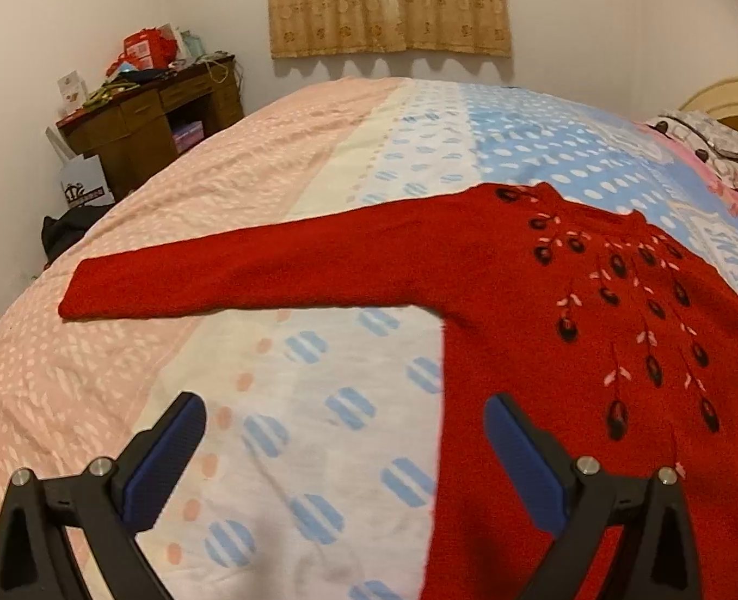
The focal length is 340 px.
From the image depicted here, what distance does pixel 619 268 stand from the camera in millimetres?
268

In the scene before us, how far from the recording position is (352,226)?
0.33 m

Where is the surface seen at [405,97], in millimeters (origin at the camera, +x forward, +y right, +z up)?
(808, 112, 567)

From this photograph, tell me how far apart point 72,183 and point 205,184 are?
1.71 metres

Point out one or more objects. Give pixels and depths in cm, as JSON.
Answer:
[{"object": "cluttered wooden desk", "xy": [151, 124], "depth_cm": 126.3}, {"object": "red knitted sweater", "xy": [597, 353], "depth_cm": 20.2}, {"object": "bedspread", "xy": [298, 189], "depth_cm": 40.5}]

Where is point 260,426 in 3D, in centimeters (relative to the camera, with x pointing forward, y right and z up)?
(18.6, -6.6, -7.8)

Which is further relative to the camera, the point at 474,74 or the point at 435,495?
the point at 474,74

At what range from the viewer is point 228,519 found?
0.477 feet

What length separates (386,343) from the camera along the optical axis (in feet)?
0.76

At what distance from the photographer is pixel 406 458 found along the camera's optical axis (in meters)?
0.17

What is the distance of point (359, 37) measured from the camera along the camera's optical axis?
1582mm

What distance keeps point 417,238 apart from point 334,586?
0.28 meters

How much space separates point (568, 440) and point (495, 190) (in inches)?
11.36

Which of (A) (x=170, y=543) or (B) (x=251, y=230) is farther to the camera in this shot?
(B) (x=251, y=230)

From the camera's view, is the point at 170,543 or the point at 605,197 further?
the point at 605,197

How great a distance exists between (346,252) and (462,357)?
0.14 m

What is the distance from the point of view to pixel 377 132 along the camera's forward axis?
560 mm

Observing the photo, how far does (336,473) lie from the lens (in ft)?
0.55
